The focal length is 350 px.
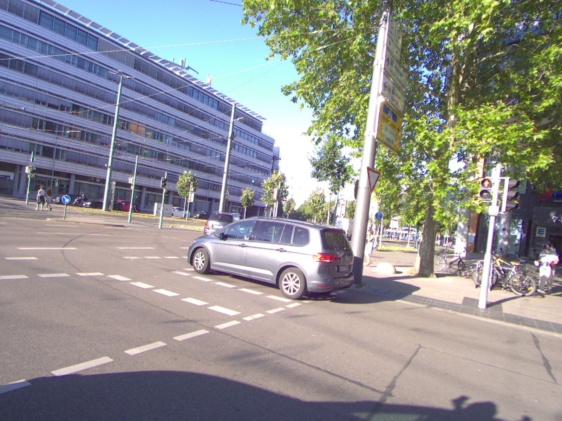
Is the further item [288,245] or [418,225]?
[418,225]

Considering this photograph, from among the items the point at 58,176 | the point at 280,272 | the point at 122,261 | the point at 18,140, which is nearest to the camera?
the point at 280,272

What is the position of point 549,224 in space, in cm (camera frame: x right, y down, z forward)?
(2315, 119, 3050)

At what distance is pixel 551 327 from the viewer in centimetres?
783

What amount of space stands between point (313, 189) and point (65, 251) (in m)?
39.1

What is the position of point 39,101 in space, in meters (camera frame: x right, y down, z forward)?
(-32.15, -13.96, 45.63)

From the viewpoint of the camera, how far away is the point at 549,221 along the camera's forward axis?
30.6m

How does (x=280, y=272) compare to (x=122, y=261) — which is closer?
(x=280, y=272)

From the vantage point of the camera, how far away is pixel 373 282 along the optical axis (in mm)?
10945

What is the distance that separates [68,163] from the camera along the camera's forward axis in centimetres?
4888

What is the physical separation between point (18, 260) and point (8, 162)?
153 feet

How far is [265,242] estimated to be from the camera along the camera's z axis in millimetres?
7776

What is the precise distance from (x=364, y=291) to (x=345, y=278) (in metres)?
2.69

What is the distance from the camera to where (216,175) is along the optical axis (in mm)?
74515

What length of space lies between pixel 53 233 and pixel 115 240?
2.24 m

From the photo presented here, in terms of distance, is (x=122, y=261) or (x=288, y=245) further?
(x=122, y=261)

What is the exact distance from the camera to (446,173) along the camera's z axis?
1336 cm

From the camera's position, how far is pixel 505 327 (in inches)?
293

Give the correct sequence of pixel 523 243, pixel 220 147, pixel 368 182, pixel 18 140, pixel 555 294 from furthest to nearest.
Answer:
pixel 220 147
pixel 18 140
pixel 523 243
pixel 555 294
pixel 368 182

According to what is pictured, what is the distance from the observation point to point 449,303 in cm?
908

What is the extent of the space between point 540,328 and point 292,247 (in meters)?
5.68

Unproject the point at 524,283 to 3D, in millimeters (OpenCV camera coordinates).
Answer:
(7999, 2333, 11553)

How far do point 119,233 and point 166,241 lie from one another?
2.48 m
